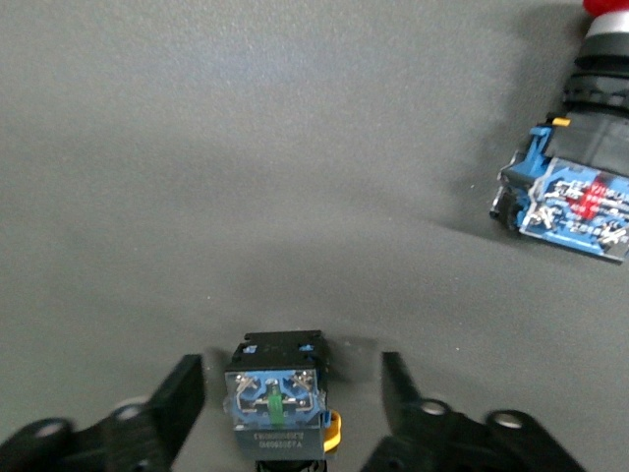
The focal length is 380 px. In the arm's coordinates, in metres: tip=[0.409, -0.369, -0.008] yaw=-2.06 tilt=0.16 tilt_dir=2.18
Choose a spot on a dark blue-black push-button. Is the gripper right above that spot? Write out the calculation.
Dark blue-black push-button: pixel (276, 398)
Spot straight below the gripper: (293, 384)
Gap right in the picture ≈ -0.002 m
Gap up in the picture ≈ 0.010 m (measured in the arm's xy plane; from this camera angle, the point appears below the landing spot)
Picture right, in the arm's axes = (cos(yaw), sin(yaw)) = (cos(-2.06), sin(-2.06)) = (-0.470, -0.883)
Picture up, in the arm's axes = (-sin(yaw), cos(yaw)) = (0.883, -0.470)
Move = gap right × picture right + gap up × picture up = -0.002 × (-0.470, -0.883) + 0.010 × (0.883, -0.470) = (0.010, -0.003) m
Target = tip + move = (0.409, -0.369) + (0.010, -0.003) = (0.419, -0.372) m
Distance to move = √(0.010² + (-0.003)²) = 0.010 m
Lined up (within 0.02 m)? 0.010 < 0.02, so yes
